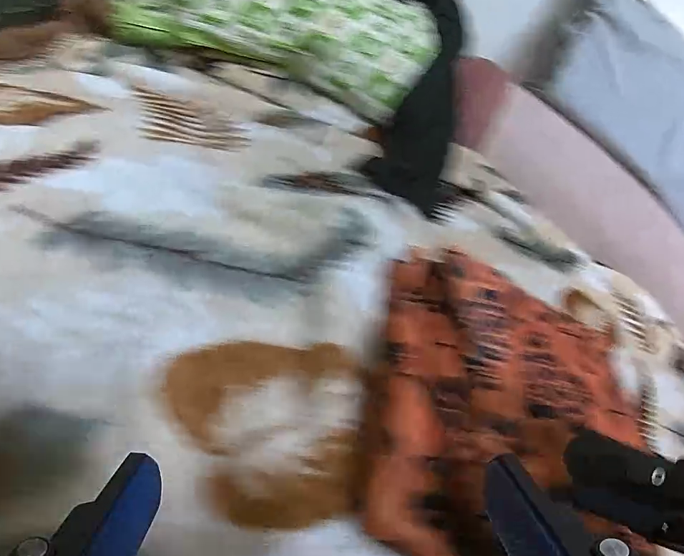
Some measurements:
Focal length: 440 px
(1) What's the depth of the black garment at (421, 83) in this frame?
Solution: Approx. 54.5 cm
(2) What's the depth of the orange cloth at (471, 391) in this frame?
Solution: Approx. 23.9 cm
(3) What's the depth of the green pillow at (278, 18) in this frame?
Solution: Approx. 49.3 cm
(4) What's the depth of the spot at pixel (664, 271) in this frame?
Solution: Approx. 69.4 cm
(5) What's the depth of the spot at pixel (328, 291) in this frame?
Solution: Approx. 29.6 cm
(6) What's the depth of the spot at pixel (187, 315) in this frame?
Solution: Approx. 23.8 cm
